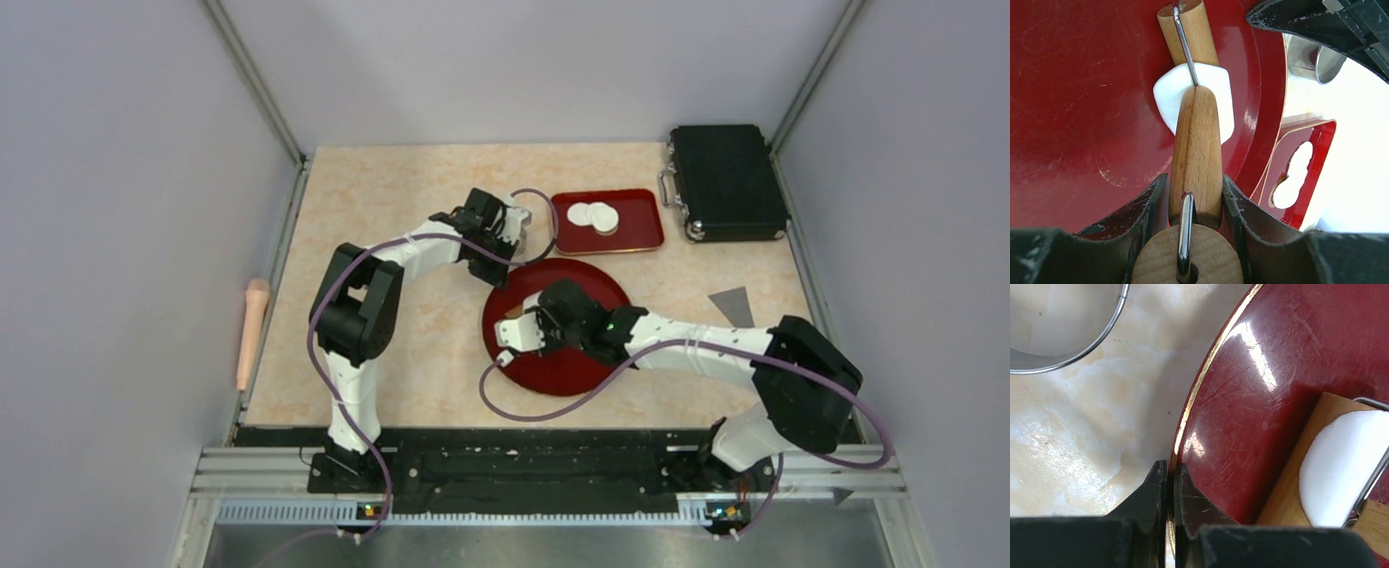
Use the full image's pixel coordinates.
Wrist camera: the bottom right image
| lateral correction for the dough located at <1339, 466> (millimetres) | right: 82 |
